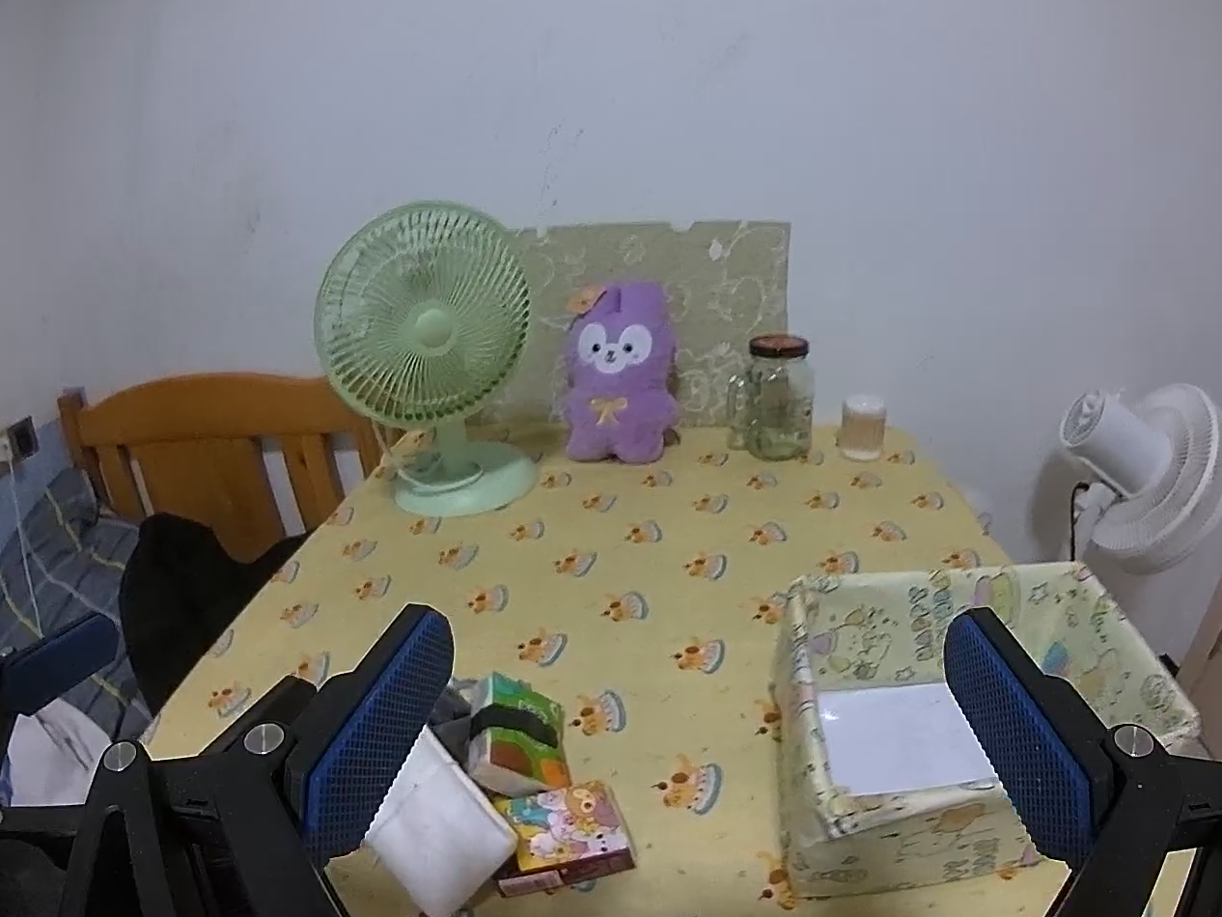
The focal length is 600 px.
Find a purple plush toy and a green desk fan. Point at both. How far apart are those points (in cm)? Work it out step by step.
Purple plush toy: at (618, 405), depth ≈ 69.1 cm
Green desk fan: at (425, 296), depth ≈ 47.6 cm
Offset across the image ≈ 17.1 cm
Depth offset = 69.1 - 47.6 = 21.5 cm
Distance = √(offset across the image² + depth offset²) = √(17.1² + 21.5²) = 27.5 cm
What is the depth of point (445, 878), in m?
0.202
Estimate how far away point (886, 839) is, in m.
0.189
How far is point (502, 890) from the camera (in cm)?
21.9
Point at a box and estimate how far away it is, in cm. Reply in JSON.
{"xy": [569, 833], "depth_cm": 24.5}
